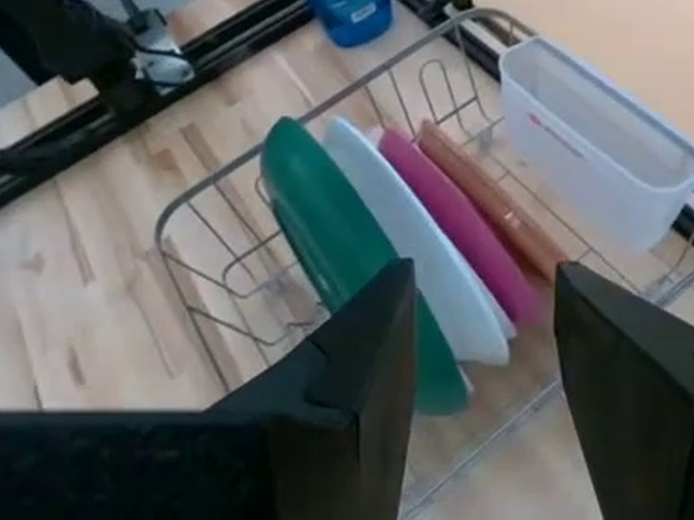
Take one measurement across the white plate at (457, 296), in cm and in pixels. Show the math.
Physical size ≈ 19.0 cm
Opposite edges: (343, 120), (497, 363)
Apparent size = √((497 − 343)² + (363 − 120)²) = 288 px
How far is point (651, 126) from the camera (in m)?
0.480
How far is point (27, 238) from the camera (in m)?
0.711
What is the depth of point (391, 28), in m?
0.797
